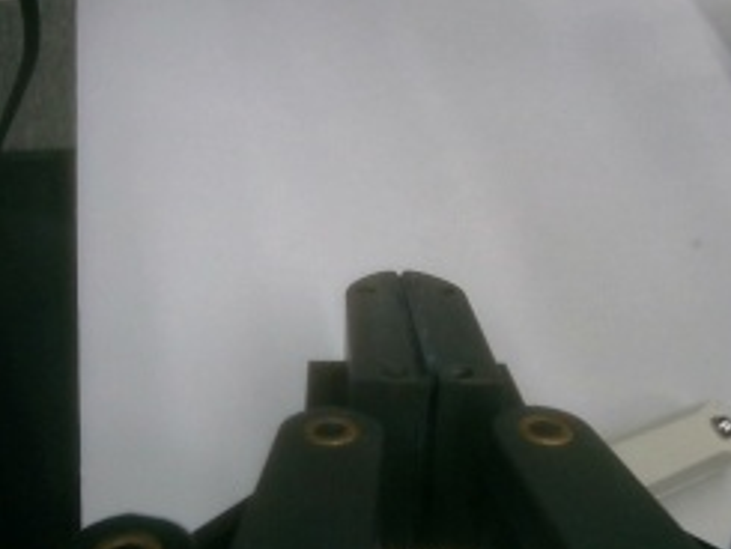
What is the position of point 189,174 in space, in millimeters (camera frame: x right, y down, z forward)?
(-42, -24, 154)

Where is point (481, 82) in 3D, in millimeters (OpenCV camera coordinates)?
(31, -52, 178)

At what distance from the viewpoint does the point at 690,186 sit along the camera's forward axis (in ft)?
0.542

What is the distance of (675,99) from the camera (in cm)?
18.0

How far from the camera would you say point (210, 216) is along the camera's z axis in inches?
5.87

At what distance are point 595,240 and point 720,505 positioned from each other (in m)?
0.061

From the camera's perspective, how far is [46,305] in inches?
7.62

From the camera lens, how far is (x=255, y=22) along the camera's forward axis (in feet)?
0.601

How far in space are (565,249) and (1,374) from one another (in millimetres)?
148

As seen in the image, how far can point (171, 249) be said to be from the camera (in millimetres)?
144

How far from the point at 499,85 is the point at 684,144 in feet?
0.165

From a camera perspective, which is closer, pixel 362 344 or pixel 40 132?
pixel 362 344

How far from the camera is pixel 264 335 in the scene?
0.136 metres

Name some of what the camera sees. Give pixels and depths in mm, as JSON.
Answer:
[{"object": "small white stapler", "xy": [684, 446], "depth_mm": 124}]

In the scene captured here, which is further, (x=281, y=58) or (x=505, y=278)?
(x=281, y=58)

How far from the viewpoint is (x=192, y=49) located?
0.576 ft

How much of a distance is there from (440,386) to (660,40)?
161 millimetres
